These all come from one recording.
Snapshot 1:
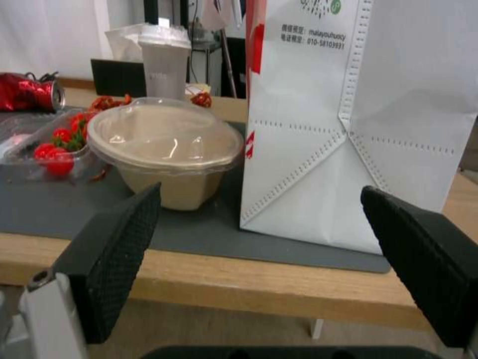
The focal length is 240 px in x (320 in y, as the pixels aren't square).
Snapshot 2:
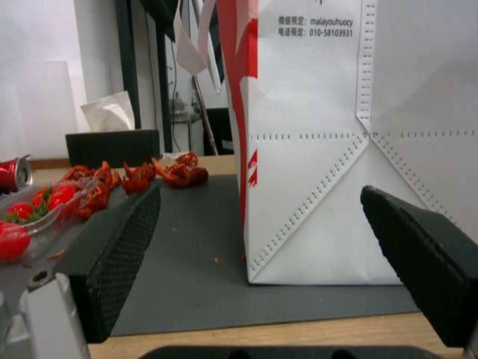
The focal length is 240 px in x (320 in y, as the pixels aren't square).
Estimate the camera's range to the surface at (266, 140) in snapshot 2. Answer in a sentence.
The distance between the lens and the surface at (266, 140) in snapshot 2 is 19.3 cm.
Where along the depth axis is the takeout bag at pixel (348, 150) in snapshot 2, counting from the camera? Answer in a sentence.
Measured from the camera, the takeout bag at pixel (348, 150) in snapshot 2 is 19.6 cm away.
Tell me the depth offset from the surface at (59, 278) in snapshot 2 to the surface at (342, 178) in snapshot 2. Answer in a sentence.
Taking the surface at (59, 278) in snapshot 2 as the reference, the surface at (342, 178) in snapshot 2 is farther away by 13.0 cm.
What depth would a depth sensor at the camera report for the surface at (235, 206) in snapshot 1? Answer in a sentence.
The camera sees the surface at (235, 206) in snapshot 1 at a depth of 32.8 cm.
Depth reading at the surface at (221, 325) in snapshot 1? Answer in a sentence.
The surface at (221, 325) in snapshot 1 appears at a camera distance of 105.2 cm.
